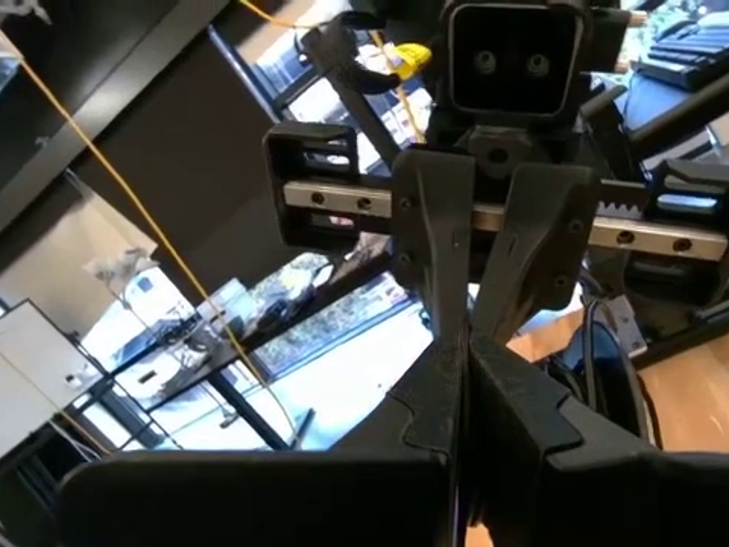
- camera to point x=220, y=198 distance pls
(Unit: inches)
- ~136.8 in.
- how much farther is point x=483, y=53 compared to point x=292, y=476
(Unit: inches)
- ~6.1 in.
- Looking at this photo, would you say point x=719, y=230 is nearer to the camera than point x=148, y=94? Write 1 for yes and 0 for no.
- 1
- Point x=676, y=35 — depth? (Unit: inches)
- ~39.1 in.
- In three-dimensional space, how far apart are point x=676, y=35 and point x=719, y=230? (Unit: inches)
- ~43.1 in.
- From the camera, how far is point x=400, y=350? (Unit: inches)
- ~125.2 in.
